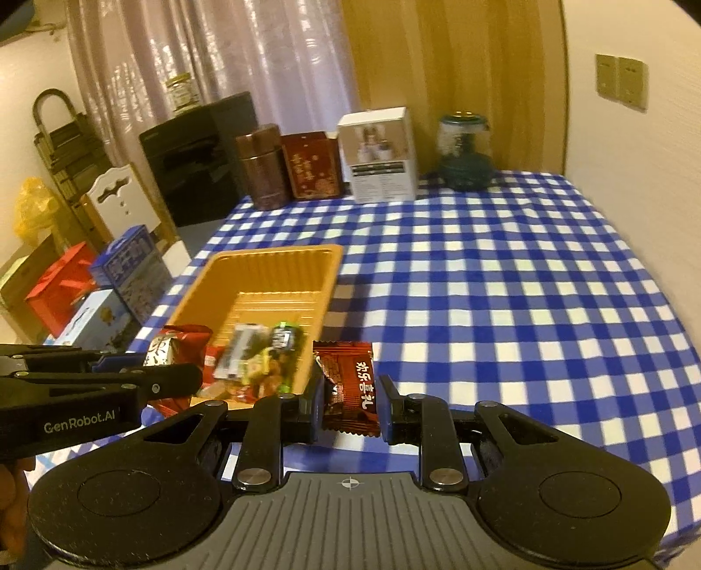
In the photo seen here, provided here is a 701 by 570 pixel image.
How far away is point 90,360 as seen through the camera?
0.542ft

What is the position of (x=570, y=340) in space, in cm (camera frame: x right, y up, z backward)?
(26.8, -4.4, -33.2)

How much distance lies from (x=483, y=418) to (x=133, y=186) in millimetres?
1725

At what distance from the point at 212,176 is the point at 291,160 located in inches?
14.86

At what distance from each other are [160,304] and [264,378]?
32.4 centimetres

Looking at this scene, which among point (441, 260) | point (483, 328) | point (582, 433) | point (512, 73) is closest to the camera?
point (582, 433)

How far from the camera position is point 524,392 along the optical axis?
0.985ft

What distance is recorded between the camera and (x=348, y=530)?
4.4 centimetres

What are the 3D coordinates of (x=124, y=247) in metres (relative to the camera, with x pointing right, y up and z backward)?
(-0.692, 0.172, -0.828)

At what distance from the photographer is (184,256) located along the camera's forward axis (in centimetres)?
128.7

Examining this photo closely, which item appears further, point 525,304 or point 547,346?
point 525,304

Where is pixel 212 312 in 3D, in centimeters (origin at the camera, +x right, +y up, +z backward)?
(-20.2, -1.3, -45.6)

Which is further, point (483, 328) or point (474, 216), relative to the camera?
point (474, 216)

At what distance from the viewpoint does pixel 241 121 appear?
919mm

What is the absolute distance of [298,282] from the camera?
0.490 metres

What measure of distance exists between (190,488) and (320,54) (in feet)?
5.451

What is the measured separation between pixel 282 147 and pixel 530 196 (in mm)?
563

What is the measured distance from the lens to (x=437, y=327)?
1.291ft

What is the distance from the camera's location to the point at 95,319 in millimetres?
713

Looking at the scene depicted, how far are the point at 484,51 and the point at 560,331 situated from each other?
617mm

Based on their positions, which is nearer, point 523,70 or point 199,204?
point 523,70

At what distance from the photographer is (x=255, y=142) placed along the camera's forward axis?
2.131 ft

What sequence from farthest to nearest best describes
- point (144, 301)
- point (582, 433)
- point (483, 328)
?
point (144, 301) > point (483, 328) > point (582, 433)
